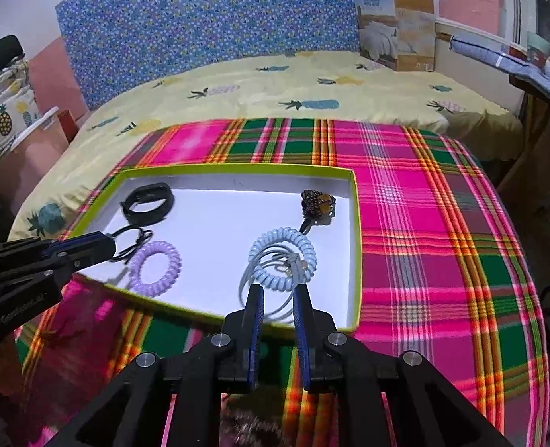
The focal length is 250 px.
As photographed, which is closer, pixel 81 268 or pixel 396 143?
pixel 81 268

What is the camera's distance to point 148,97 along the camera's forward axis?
91.4 cm

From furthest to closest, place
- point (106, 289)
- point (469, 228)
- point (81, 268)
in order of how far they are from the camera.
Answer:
point (469, 228) > point (106, 289) > point (81, 268)

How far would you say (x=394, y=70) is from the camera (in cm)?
98.3

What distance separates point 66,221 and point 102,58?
3.624 ft

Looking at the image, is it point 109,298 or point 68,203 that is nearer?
point 109,298

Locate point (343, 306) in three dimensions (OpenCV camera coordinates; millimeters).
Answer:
(49, 58, 162)

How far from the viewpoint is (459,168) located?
259 millimetres

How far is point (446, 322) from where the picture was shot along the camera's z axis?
0.14 metres

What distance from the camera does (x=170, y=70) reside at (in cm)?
109.5

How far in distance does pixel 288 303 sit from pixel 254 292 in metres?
0.06

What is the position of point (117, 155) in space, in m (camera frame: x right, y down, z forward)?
(-0.413, -0.181, 0.532)

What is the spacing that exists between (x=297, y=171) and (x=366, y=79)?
875 mm

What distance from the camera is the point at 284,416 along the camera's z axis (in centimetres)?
11.6

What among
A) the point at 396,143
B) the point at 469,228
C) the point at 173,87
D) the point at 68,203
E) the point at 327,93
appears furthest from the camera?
the point at 173,87

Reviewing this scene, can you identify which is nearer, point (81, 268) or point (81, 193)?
point (81, 268)

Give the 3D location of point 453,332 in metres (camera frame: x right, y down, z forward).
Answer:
(0.134, 0.080, 0.134)

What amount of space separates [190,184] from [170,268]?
0.11 metres

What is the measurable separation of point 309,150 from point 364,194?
102 millimetres

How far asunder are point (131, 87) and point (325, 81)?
1.09 meters

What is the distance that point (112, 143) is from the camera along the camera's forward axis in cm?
60.5

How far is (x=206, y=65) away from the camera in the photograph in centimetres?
112.2

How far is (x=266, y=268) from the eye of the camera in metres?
0.18
